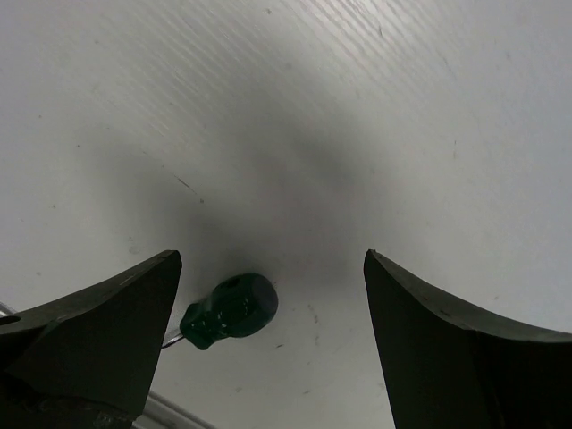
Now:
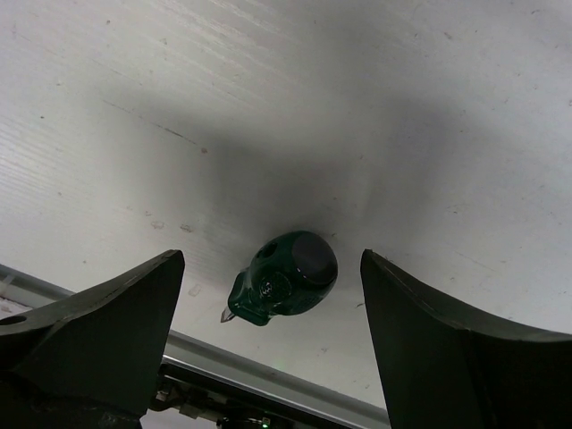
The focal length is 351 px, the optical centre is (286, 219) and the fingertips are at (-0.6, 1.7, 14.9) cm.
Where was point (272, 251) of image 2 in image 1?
[235, 283]
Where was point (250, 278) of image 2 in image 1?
[211, 303]
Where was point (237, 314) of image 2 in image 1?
[185, 336]
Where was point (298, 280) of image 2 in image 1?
[253, 305]
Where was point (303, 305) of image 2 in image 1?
[250, 328]
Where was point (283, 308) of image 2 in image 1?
[233, 330]
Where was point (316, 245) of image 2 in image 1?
[267, 285]
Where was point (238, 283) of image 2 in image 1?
[193, 309]
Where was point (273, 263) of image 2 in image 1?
[235, 292]
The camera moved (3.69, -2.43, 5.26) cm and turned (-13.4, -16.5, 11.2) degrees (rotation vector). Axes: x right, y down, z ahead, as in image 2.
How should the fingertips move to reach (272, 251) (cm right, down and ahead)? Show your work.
In image 1: (235, 283)
Lens distortion: small
With the camera's turn undone = (235, 283) rotated by (13.4, 16.5, -11.2) degrees = (342, 199)
Shift in x = 342 − 272 = 70 px
Pixels from centre = 342 − 286 = 56 px
Depth = (focal length × move right − pixels from centre × move ahead) ÷ shift = (351 × 3.69 − 56 × 5.26) ÷ 70 = (1295.19 − 294.56) ÷ 70 = 1000.63 ÷ 70 = 14.3 cm
Right of the camera = (x − centre x) × depth ÷ focal length = (272 − 286) × 14.3 ÷ 351 = -0.6 cm
Down from the camera = (y − centre y) × depth ÷ focal length = (251 − 219) × 14.3 ÷ 351 = 1.3 cm
From the fingertips = (right, down, depth) − fingertips = (-0.6, 1.3, 14.3) − (-0.6, 1.7, 14.9) = (0.0, -0.4, -0.6) cm
Would closing now pinch that exact spot? yes
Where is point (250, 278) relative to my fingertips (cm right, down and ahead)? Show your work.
In image 1: (211, 303)
Lens distortion: small
With the camera's turn undone = (211, 303) rotated by (13.4, 16.5, -11.2) degrees = (323, 221)
Shift in x = 323 − 250 = 73 px
Pixels from centre = 323 − 286 = 37 px
Depth = (focal length × move right − pixels from centre × move ahead) ÷ shift = (351 × 3.69 − 37 × 5.26) ÷ 73 = (1295.19 − 194.62) ÷ 73 = 1100.57 ÷ 73 = 15.1 cm
Right of the camera = (x − centre x) × depth ÷ focal length = (250 − 286) × 15.1 ÷ 351 = -1.5 cm
Down from the camera = (y − centre y) × depth ÷ focal length = (278 − 219) × 15.1 ÷ 351 = 2.5 cm
From the fingertips = (right, down, depth) − fingertips = (-1.5, 2.5, 15.1) − (-0.6, 1.7, 14.9) = (-0.9, 0.8, 0.2) cm
Would closing now pinch that exact spot? yes
